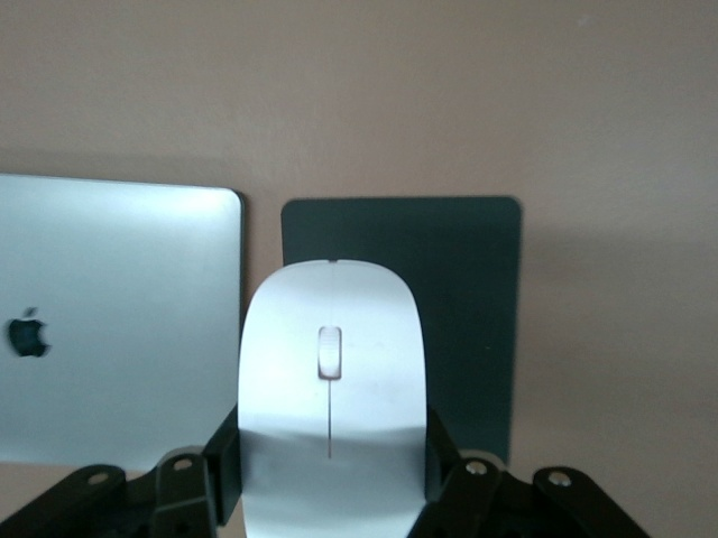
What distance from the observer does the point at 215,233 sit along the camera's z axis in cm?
29.0

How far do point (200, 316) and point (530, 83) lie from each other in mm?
270

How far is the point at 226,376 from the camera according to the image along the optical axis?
309 millimetres

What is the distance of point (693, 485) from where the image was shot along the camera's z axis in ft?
1.082

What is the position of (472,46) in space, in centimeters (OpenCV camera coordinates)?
(7.1, -14.5, 27.6)

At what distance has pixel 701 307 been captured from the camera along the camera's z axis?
305 millimetres

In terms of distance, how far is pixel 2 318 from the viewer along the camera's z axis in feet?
0.997

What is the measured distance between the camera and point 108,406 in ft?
1.035

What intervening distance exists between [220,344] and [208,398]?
0.043m

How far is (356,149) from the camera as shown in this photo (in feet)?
0.944

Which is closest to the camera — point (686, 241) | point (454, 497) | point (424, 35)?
point (454, 497)

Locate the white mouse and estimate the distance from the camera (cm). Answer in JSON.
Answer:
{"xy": [331, 382], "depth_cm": 13.0}

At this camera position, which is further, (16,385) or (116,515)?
(16,385)

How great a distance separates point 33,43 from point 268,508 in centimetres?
32.1

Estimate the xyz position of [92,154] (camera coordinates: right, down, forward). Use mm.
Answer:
(-181, -81, 290)

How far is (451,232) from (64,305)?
0.273 m

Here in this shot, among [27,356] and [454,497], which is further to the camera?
[27,356]

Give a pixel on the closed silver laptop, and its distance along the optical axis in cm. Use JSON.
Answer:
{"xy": [113, 315], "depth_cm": 30.2}

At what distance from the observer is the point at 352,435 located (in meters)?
0.130
